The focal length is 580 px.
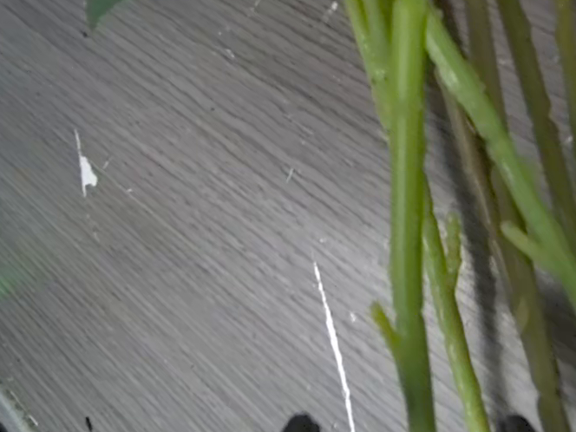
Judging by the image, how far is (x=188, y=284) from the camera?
7.62 inches

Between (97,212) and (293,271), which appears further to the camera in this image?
(97,212)

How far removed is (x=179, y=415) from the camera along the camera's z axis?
0.206m

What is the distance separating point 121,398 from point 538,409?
0.147 metres

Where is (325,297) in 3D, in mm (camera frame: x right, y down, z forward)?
(11, 19, 160)

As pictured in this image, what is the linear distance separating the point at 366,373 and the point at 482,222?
0.168 feet

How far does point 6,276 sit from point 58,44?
9.0cm

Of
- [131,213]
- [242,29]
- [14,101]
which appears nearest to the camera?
[242,29]

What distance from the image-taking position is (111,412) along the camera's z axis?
22.9cm

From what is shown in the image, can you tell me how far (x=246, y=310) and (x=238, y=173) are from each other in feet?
0.121

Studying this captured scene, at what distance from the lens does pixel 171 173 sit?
19.0cm

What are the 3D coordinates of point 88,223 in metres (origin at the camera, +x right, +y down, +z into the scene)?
(-0.064, 0.000, 0.220)

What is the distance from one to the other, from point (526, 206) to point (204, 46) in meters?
0.114

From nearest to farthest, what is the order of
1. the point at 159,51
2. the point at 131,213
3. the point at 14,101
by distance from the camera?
the point at 159,51 < the point at 131,213 < the point at 14,101

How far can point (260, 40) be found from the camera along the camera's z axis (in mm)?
159

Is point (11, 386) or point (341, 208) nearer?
point (341, 208)

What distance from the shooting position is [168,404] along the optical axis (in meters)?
0.208

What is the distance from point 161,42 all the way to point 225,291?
7.2 centimetres

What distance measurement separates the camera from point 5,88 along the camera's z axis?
0.786 ft

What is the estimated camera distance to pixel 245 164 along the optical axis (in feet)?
0.558

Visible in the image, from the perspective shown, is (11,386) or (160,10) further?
(11,386)

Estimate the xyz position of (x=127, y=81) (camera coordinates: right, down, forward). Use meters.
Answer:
(-0.049, -0.042, 0.196)

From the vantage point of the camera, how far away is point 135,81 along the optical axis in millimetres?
194
